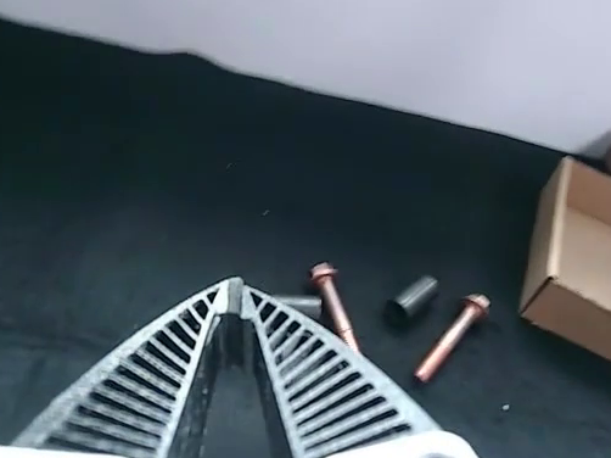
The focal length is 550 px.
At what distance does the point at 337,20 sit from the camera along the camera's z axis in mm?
455

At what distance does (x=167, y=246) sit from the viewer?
1.109ft

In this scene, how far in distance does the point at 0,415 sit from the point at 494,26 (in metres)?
0.440

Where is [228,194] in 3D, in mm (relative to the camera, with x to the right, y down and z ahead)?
(-54, -24, 385)

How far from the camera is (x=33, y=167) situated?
35.2 cm

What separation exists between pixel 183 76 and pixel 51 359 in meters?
0.282

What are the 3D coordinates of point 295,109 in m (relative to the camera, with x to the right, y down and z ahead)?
(-0.009, -0.106, 0.486)

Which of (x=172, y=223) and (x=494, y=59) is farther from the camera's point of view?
(x=494, y=59)

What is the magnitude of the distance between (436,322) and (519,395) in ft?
0.201

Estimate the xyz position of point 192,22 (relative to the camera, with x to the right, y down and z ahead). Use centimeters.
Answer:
(-9.5, -17.4, 45.6)

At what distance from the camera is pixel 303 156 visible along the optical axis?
0.440m

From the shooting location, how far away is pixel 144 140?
39.9cm

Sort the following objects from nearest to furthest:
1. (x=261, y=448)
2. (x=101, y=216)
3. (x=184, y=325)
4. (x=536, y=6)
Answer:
(x=184, y=325)
(x=261, y=448)
(x=101, y=216)
(x=536, y=6)

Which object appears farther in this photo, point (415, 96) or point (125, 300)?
point (415, 96)

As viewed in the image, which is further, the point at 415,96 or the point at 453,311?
the point at 415,96

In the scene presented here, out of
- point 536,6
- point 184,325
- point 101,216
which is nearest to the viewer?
point 184,325

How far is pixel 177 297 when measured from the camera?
1.034 ft

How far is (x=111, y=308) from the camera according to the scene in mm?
299

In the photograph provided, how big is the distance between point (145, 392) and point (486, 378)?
0.943ft

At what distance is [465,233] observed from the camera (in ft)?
1.411

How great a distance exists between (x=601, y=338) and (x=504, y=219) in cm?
12.6

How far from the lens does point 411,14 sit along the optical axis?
0.452m

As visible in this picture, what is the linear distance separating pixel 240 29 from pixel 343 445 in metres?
0.431
